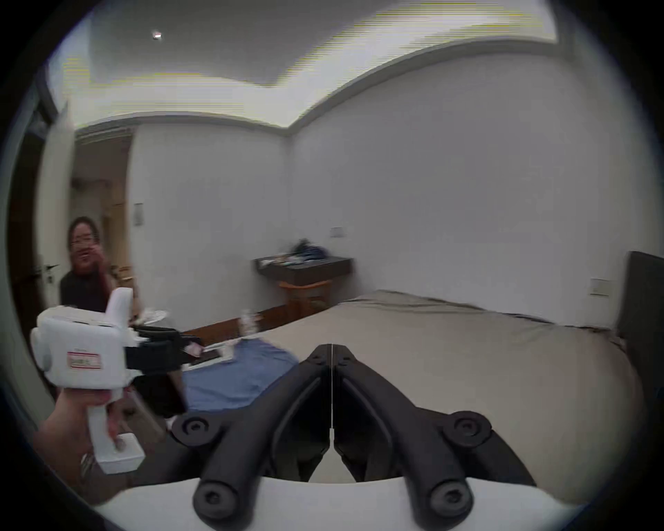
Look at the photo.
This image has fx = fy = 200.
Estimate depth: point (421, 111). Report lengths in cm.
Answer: It's about 103.9 cm away.
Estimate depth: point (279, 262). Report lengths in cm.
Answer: It's about 170.4 cm away.
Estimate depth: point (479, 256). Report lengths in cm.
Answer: It's about 99.8 cm away.
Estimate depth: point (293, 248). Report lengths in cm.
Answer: It's about 239.2 cm away.
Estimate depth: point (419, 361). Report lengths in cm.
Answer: It's about 66.3 cm away.
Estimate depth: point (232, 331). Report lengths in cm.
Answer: It's about 194.0 cm away.
